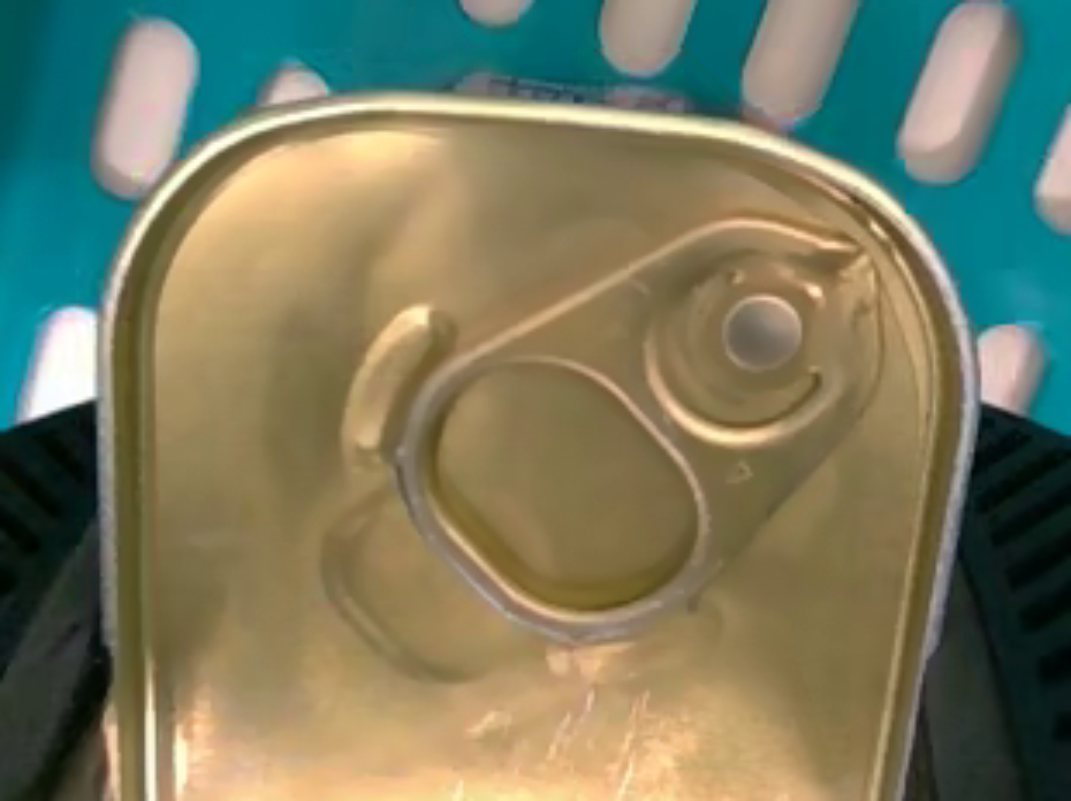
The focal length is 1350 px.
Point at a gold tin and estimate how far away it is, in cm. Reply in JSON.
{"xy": [513, 723], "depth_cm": 9.5}
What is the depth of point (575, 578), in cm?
9.3
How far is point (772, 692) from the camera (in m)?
0.095
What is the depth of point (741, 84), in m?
0.162
